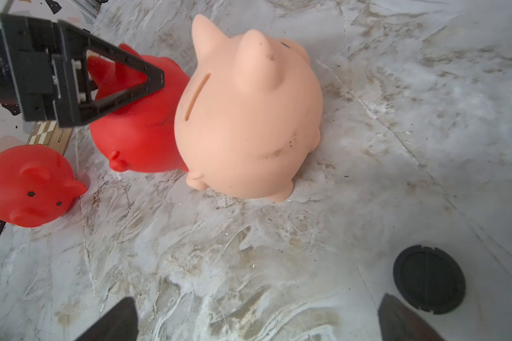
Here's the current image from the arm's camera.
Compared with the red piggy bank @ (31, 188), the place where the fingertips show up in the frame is lower.
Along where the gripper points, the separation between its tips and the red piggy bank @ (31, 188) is 224 mm.
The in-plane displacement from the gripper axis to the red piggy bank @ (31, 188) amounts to 313 mm to the left and 84 mm down.
